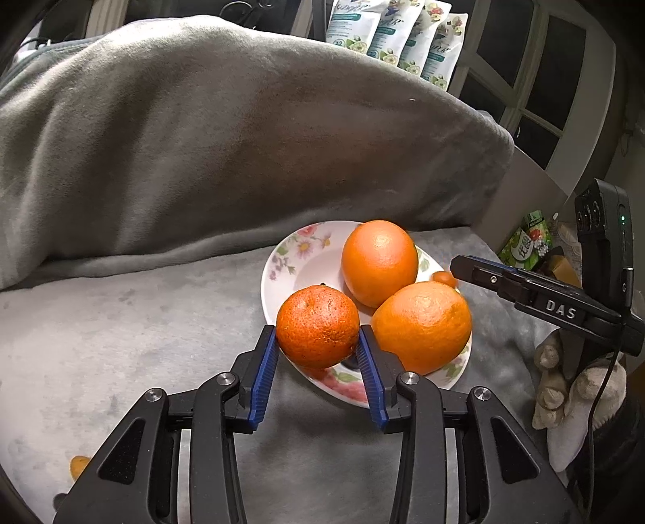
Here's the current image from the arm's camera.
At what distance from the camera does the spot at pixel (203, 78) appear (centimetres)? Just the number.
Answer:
11.5
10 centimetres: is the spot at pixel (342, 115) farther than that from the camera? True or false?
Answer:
true
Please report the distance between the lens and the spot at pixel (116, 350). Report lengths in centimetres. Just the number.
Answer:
12.9
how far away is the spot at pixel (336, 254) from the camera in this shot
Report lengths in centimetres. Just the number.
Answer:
22.9
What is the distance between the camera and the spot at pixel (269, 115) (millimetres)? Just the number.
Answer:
150
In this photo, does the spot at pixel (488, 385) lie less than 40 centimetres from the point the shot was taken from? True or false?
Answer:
true
